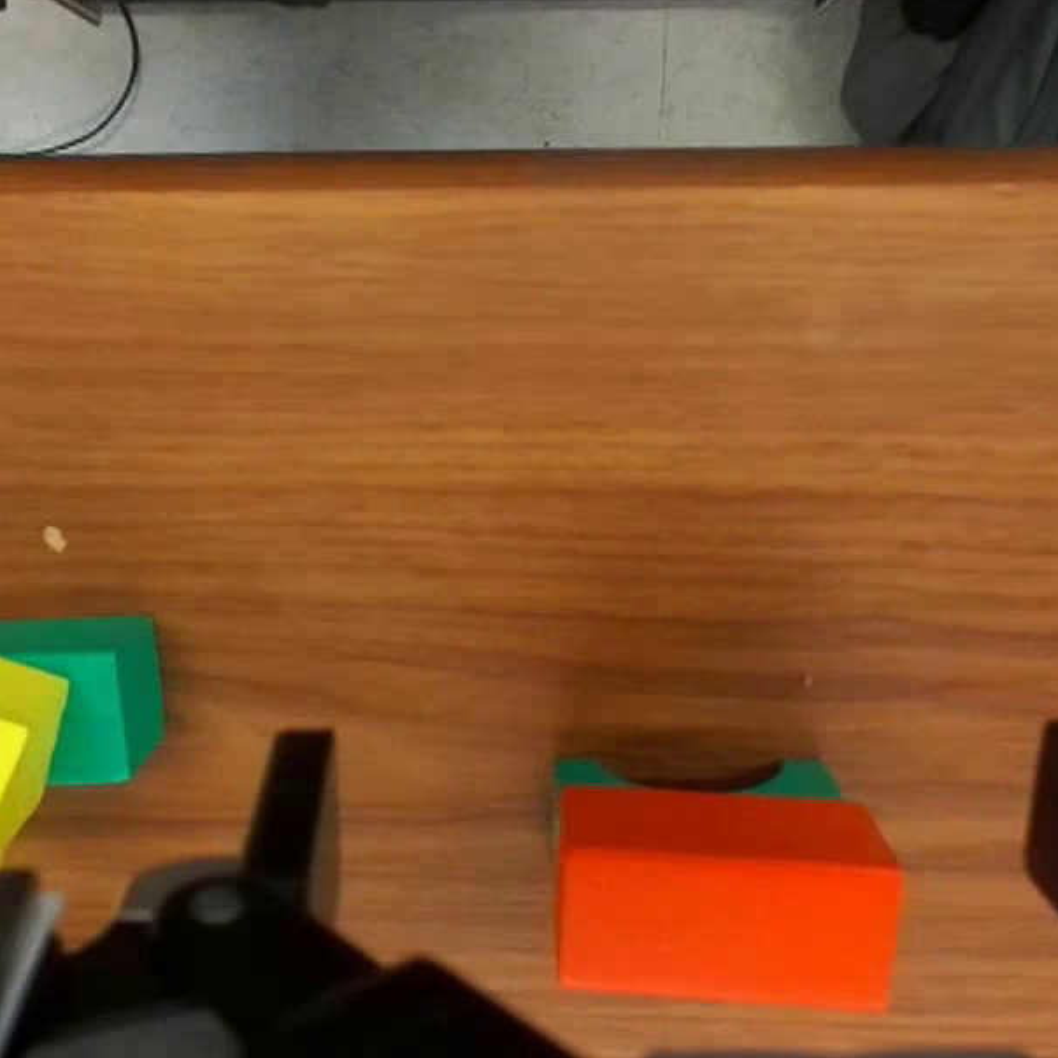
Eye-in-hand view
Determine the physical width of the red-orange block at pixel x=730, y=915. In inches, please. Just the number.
1.5
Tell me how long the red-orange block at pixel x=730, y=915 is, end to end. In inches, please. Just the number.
2.5
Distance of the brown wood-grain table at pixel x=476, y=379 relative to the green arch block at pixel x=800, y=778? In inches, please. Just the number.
4.4
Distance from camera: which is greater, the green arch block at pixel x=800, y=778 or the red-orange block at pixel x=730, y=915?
green arch block
